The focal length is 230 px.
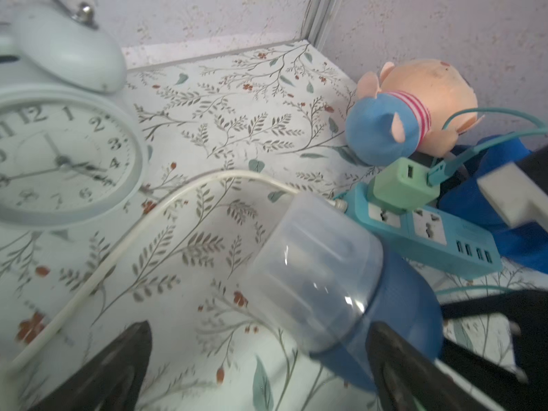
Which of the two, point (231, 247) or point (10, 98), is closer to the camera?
point (10, 98)

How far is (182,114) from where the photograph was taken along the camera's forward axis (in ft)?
0.87

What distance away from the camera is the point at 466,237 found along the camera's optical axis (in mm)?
235

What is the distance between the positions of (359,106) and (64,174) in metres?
0.28

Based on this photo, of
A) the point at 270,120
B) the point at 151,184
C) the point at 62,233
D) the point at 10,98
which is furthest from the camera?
the point at 270,120

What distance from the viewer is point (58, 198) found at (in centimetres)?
14.0

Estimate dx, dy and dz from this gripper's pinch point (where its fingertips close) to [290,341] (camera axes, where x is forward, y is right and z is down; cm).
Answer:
(8.1, 1.6, 4.7)

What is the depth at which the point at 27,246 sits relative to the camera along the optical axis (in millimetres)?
164

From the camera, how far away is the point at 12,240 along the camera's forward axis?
0.16 metres

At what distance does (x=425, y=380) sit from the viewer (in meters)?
0.07

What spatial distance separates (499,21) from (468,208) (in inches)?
9.85

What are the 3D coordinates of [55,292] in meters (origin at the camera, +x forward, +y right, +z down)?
(0.155, -0.153, 0.057)

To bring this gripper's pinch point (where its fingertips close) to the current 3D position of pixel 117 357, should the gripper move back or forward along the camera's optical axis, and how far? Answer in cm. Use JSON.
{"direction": "back", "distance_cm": 2.6}

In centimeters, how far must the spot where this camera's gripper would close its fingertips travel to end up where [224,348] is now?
8.8

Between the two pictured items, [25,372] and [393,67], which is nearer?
[25,372]

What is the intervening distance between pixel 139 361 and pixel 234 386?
0.10 meters

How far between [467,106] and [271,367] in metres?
0.32

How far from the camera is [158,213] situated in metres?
0.20

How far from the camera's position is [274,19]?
408mm

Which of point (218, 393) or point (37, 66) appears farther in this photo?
point (218, 393)

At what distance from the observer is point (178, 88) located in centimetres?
28.5

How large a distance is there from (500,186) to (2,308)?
13.42 inches

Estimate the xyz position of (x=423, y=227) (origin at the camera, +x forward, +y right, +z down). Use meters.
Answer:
(0.226, 0.142, 0.020)

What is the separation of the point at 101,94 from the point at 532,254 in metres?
0.40

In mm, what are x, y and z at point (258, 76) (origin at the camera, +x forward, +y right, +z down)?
(338, -24, -178)

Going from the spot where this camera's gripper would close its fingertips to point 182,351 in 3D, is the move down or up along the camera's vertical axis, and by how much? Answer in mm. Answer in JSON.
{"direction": "down", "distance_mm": 45}

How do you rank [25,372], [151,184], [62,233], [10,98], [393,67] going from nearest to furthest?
1. [10,98]
2. [25,372]
3. [62,233]
4. [151,184]
5. [393,67]
